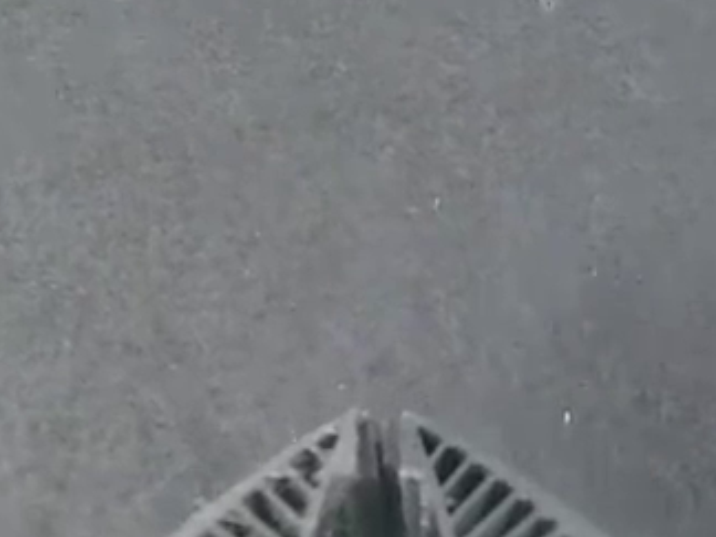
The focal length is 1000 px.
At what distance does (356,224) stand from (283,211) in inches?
0.59

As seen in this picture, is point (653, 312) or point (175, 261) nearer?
point (653, 312)

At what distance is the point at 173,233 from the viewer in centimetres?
20.2

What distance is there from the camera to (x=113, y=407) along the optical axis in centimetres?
19.1

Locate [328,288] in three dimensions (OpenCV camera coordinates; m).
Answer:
(-0.006, 0.004, 0.190)

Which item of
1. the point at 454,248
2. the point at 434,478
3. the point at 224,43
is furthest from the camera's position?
the point at 224,43

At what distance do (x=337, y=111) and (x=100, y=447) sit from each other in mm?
79

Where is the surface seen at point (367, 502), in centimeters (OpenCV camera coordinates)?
(0.1, 2.9, 12.5)

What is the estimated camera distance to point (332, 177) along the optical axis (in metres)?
0.198

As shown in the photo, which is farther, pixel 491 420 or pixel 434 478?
pixel 491 420

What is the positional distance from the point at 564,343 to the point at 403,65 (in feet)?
0.220

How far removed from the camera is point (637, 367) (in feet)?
0.559

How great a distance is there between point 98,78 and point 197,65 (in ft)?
0.071

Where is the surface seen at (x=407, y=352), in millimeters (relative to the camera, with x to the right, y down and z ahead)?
(9, 15, 182)

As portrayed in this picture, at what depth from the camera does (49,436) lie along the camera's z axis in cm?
19.2

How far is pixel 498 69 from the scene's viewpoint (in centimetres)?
19.8

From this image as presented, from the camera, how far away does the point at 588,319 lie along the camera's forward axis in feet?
0.576

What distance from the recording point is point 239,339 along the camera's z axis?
0.625 feet

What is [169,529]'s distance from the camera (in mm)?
180

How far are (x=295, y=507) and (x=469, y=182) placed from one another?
0.091m

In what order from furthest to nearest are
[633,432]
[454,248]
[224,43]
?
[224,43], [454,248], [633,432]

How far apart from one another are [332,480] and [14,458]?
0.097 m

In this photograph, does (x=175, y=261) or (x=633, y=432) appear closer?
(x=633, y=432)
